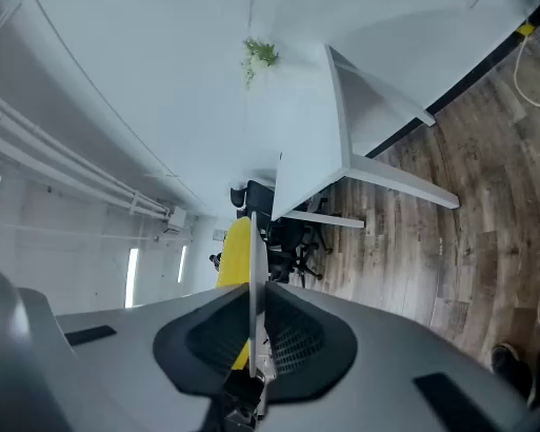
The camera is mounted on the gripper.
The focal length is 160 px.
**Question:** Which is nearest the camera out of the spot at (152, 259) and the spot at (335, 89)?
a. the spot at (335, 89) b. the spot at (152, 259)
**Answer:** a

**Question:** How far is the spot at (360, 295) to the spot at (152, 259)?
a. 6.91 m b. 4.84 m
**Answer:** b

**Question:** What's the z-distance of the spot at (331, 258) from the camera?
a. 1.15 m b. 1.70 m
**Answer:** b

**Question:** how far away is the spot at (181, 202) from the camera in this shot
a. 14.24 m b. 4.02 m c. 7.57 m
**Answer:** b

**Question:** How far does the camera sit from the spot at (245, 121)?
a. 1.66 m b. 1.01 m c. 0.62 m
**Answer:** b

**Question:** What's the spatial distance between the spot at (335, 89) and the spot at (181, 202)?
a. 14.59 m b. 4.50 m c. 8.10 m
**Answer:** b

